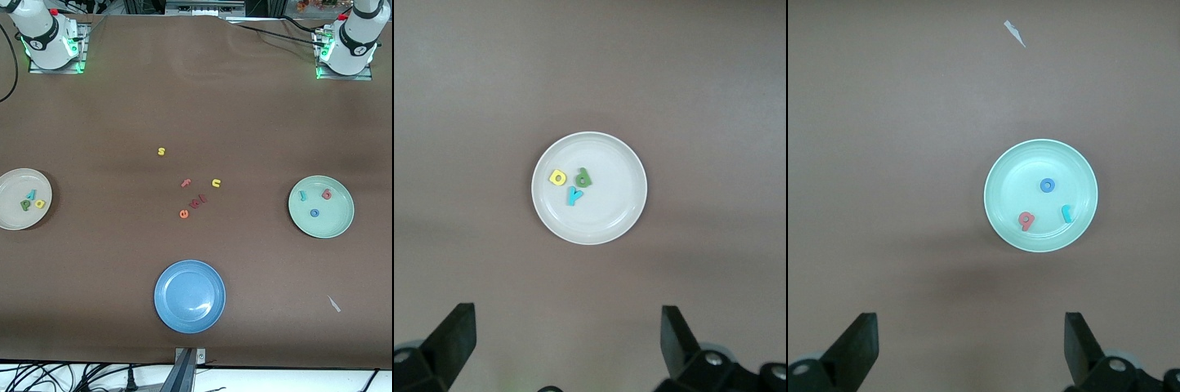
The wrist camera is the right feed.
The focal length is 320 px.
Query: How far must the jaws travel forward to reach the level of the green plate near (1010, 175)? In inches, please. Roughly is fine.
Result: 16 inches
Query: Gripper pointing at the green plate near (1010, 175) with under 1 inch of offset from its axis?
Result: no
